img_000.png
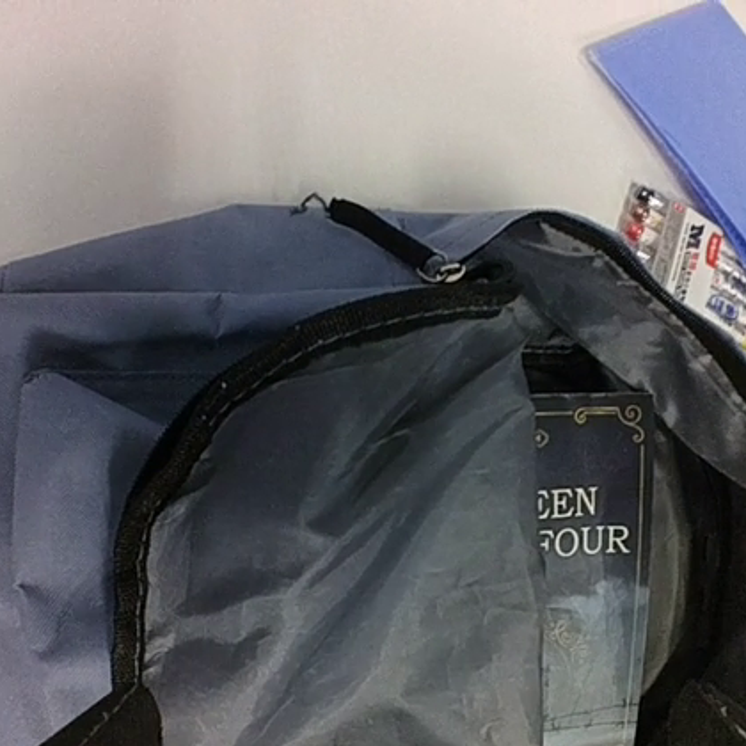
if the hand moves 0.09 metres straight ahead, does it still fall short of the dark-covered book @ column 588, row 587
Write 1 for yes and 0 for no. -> 1
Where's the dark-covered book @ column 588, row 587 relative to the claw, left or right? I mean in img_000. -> Right
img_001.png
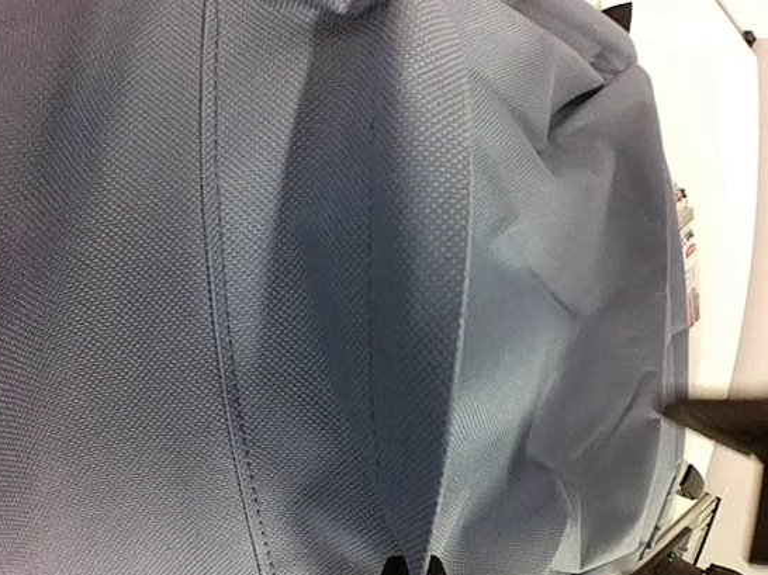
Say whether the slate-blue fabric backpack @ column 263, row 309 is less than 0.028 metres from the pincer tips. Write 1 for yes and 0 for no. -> 0
